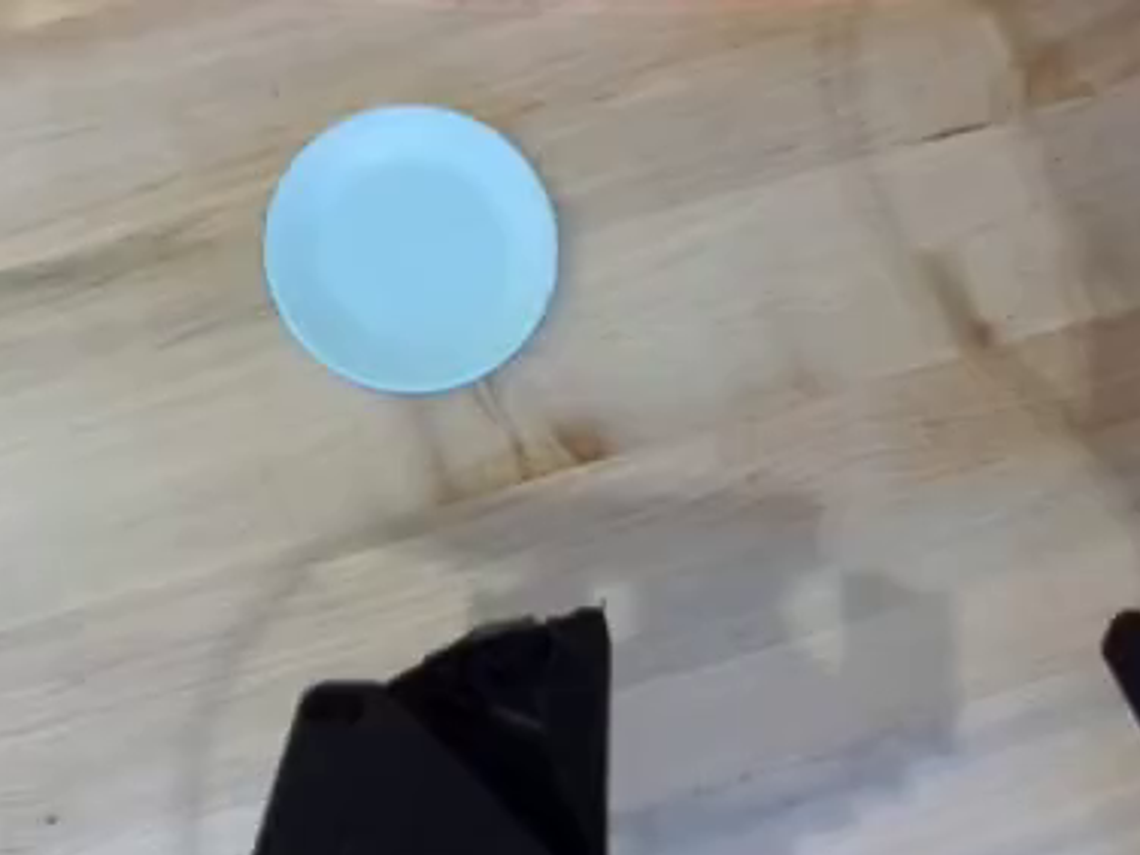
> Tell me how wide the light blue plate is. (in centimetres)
11.4 centimeters.
